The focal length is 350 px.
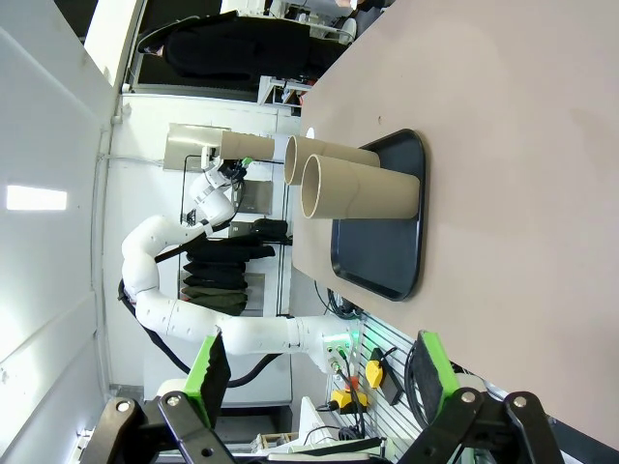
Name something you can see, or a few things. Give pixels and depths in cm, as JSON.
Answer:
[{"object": "tray", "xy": [387, 262], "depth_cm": 57.0}]

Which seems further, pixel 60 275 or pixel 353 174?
pixel 60 275

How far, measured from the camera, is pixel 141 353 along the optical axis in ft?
13.124

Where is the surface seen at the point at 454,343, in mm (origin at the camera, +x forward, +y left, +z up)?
(398, -176, -125)

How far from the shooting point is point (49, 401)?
2.343 metres

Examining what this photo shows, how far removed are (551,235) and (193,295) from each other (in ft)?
12.810

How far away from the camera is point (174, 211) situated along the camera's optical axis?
4032mm

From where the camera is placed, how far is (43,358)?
2275mm

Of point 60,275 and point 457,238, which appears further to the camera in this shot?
point 60,275

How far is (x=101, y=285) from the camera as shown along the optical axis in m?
3.800

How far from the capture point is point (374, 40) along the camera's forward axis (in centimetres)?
62.5

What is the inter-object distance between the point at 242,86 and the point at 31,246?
3.203 meters

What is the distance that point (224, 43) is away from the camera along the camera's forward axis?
2051 millimetres

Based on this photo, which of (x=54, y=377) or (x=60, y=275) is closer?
(x=54, y=377)

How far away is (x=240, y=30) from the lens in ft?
6.687

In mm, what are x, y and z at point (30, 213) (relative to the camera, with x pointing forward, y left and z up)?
(2171, 2264, 236)

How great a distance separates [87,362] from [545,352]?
4.427 m

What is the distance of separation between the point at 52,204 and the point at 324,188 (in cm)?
318.3
